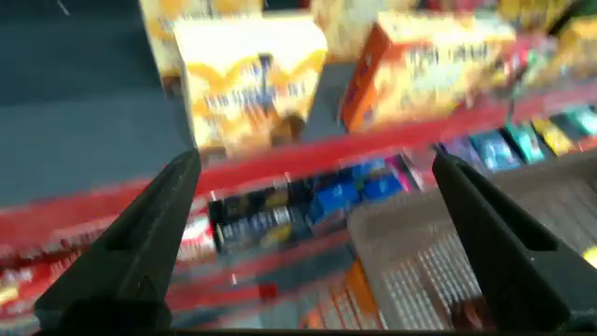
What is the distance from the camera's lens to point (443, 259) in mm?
456

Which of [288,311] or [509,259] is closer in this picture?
[509,259]

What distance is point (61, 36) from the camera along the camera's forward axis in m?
0.36

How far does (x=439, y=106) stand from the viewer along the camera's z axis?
390 mm

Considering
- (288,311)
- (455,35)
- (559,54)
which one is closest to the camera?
(455,35)

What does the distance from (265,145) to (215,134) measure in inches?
2.30

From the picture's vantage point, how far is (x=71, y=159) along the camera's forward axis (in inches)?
11.38

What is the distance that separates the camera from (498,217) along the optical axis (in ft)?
0.28

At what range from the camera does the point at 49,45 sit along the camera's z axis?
0.35 m

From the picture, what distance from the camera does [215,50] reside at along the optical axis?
0.23m

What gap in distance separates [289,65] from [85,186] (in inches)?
8.41

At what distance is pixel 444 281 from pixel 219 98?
39.7 centimetres

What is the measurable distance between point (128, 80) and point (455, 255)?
0.50 meters

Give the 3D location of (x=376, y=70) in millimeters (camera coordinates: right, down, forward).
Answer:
(75, -93, 296)

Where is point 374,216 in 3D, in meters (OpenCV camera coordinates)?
(0.100, 0.064, 0.402)

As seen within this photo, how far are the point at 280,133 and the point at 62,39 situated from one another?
28.7 cm

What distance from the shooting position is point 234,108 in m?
0.27

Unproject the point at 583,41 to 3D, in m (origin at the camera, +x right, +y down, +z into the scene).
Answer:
(0.392, -0.173, 0.423)

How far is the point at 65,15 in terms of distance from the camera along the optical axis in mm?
382

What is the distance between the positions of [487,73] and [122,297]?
1.384 feet

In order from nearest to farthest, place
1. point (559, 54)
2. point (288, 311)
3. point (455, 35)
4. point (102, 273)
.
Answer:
1. point (102, 273)
2. point (455, 35)
3. point (559, 54)
4. point (288, 311)

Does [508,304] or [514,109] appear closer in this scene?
[508,304]
